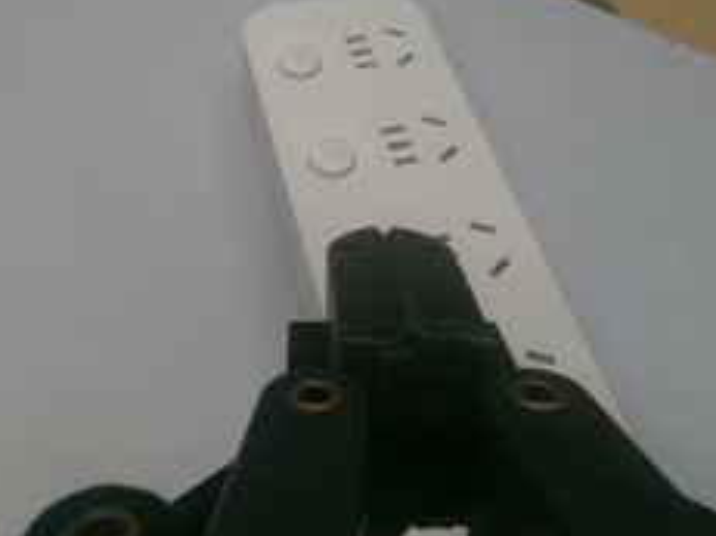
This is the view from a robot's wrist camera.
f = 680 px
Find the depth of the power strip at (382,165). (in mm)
209 millimeters
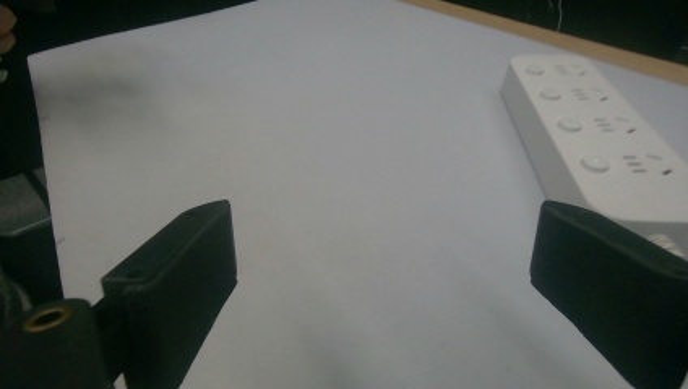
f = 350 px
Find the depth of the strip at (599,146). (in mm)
219 millimeters
